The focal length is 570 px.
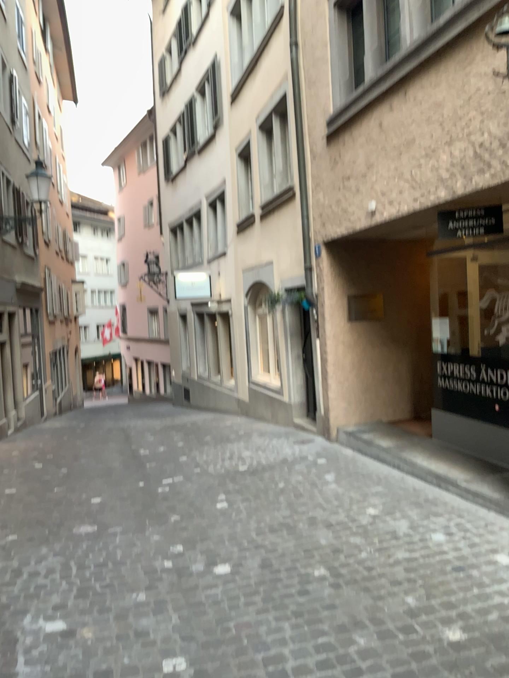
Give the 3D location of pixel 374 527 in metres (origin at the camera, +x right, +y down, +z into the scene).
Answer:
(0.85, 1.37, 4.11)

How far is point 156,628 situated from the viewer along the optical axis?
2963 mm

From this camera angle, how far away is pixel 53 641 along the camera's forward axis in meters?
2.85

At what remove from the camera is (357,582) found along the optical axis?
3299mm

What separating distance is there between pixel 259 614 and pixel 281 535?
3.62 ft

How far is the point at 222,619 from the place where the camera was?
3.02 meters

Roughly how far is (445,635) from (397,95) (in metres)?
4.17

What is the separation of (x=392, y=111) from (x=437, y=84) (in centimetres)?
55

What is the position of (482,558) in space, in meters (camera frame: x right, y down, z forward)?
(1.38, 1.35, 3.48)

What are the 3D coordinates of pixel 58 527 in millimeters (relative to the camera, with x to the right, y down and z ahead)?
(-1571, 1515, 4543)

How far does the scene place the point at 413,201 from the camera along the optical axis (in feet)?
16.1

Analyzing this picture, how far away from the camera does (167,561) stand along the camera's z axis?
150 inches

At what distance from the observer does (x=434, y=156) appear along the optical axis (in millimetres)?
4586

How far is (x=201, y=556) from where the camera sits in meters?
3.87

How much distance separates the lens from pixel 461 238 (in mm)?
4879
